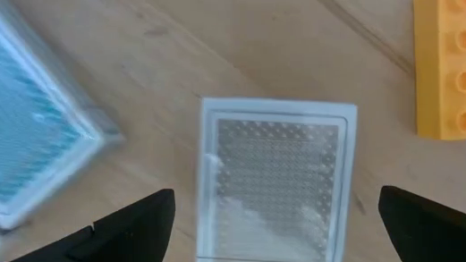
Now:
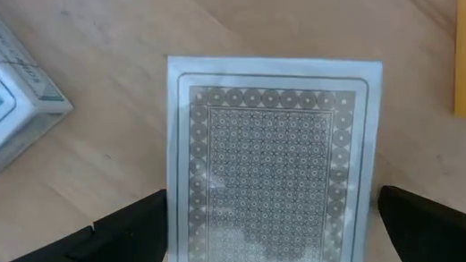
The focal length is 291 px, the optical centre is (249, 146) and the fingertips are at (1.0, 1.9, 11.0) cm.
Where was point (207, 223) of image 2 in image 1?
[229, 220]
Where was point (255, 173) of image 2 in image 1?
[265, 184]
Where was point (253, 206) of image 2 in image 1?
[263, 207]
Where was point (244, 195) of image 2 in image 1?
[257, 200]
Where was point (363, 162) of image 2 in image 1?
[344, 176]
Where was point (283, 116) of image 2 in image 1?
[286, 143]
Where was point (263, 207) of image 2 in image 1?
[270, 209]
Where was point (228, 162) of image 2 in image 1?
[245, 175]
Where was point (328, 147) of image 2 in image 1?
[319, 166]
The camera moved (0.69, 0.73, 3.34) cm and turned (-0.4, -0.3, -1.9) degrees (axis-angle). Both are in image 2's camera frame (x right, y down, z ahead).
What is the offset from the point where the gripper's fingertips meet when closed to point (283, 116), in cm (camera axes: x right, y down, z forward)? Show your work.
Same point in image 1: (286, 143)
Lens distortion: small
Without the rotation = (286, 143) rotated by (0.4, 0.3, 1.9) degrees = (288, 142)
Shift in y = 142 − 116 = 26 px
Pixels from centre = 142 − 146 = -4 px
Depth = (focal length × move down − pixels from centre × move ahead) / shift = (291 × 0.73 − (-4) × 3.34) / 26 = (212.43 − (-13.36)) / 26 = 225.79 / 26 = 8.7 cm
Right of the camera = (x − centre x) × depth / focal length = (283 − 249) × 8.7 / 291 = 1.0 cm
Down from the camera = (y − centre y) × depth / focal length = (116 − 146) × 8.7 / 291 = -0.9 cm
From the fingertips = (right, down, depth) − fingertips = (1.0, -0.9, 8.7) − (1.0, 1.9, 11.0) = (0.0, -2.8, -2.3) cm
If I closed now, would that point be between the fingertips? no
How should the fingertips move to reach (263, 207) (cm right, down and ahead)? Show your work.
Same point in image 1: (270, 209)
Lens distortion: small, but the point shifts too little to triangulate reliably
Estimated depth ≈ 9.5 cm
Right of the camera = (x − centre x) × depth / focal length = (263 − 249) × 9.5 / 291 = 0.5 cm
Down from the camera = (y − centre y) × depth / focal length = (207 − 146) × 9.5 / 291 = 2.0 cm
From the fingertips = (right, down, depth) − fingertips = (0.5, 2.0, 9.5) − (1.0, 1.9, 11.0) = (-0.5, 0.1, -1.5) cm
If I closed now, would that point be between the fingertips? yes
